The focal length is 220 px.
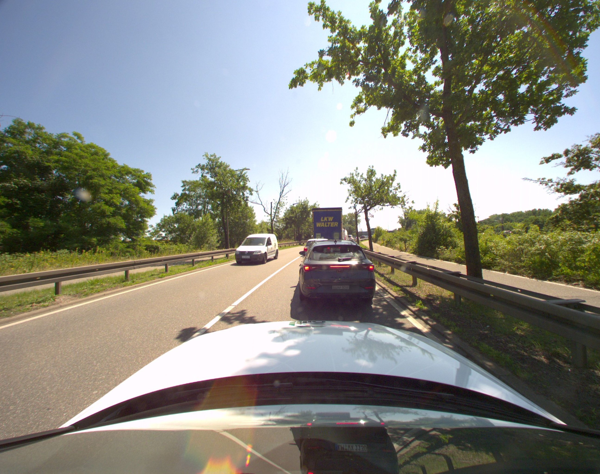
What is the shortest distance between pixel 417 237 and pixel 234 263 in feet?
38.6

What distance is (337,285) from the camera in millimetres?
4470

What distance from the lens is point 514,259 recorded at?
24.4 feet

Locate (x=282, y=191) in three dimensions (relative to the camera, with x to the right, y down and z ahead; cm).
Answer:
(-279, -569, 2962)

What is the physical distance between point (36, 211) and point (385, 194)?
81.3 feet

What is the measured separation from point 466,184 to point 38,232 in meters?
24.2

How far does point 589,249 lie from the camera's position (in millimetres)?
5397

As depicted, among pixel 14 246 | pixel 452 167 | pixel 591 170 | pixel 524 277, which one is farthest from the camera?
pixel 14 246

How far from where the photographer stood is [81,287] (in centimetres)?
669

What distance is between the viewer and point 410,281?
264 inches

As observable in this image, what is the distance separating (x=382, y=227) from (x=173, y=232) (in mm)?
30412

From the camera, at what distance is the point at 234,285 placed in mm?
7100

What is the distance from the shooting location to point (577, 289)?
5.08 m

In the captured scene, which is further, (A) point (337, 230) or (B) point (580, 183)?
(A) point (337, 230)

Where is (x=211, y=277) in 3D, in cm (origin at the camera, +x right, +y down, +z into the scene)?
(-368, 163, 891)

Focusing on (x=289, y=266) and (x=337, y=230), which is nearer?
(x=289, y=266)

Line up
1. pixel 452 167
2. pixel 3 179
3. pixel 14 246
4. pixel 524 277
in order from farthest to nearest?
pixel 3 179 → pixel 14 246 → pixel 524 277 → pixel 452 167

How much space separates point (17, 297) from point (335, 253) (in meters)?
8.00

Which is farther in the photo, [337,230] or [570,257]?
[337,230]

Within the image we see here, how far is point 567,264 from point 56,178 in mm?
36153

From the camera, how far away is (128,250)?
19489 millimetres

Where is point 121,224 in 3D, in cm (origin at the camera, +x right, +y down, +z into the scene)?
(-1535, -91, 1889)

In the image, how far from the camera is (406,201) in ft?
54.6
